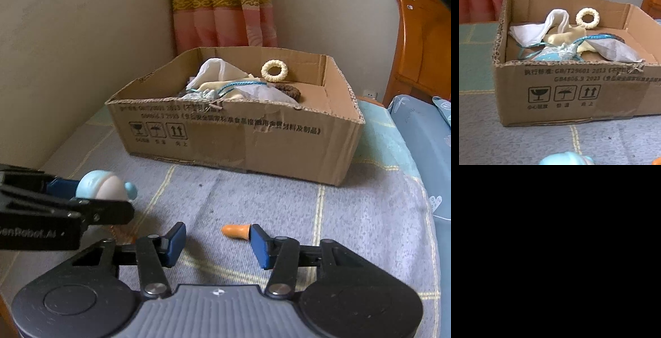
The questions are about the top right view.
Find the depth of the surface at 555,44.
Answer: Maybe 11.2 in.
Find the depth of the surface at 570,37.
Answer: Maybe 12.3 in.
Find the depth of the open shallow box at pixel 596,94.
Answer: Maybe 8.3 in.
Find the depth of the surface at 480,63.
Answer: Maybe 11.8 in.
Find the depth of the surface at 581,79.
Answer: Maybe 7.6 in.
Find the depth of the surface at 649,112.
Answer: Maybe 9.9 in.
